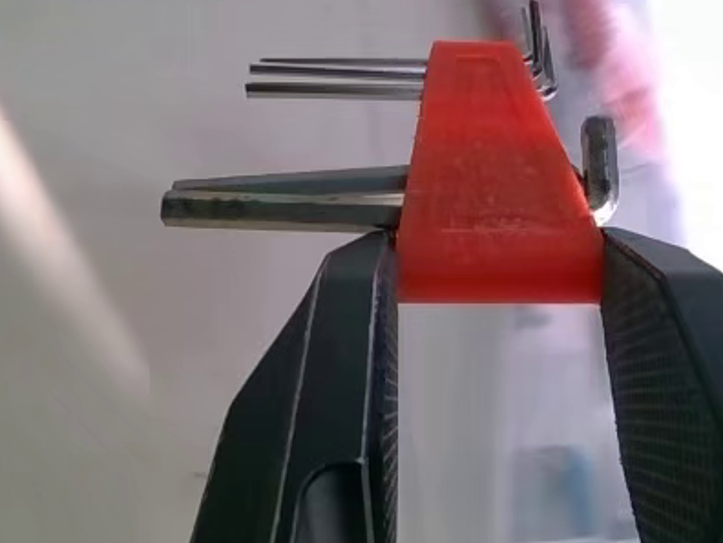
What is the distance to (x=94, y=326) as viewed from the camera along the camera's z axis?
14.0 cm

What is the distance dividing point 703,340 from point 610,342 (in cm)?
2.2

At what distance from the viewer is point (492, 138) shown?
0.114 metres

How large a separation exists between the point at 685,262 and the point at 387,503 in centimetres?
4.3

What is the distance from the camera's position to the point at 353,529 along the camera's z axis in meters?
0.065

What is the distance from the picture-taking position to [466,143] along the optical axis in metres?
0.113

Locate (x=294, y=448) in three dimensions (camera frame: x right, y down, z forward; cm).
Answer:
(-0.6, 1.5, 6.4)

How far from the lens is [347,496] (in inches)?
2.51

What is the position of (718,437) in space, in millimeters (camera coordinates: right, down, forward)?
(31, 14, 63)

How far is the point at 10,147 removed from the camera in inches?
5.36

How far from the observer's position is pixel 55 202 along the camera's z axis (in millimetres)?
141

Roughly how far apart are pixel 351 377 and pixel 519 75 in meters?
0.086

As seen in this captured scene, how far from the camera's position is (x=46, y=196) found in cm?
14.0

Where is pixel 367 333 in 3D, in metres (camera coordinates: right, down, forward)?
(0.001, 0.006, 0.073)

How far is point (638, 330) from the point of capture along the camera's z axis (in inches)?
3.18
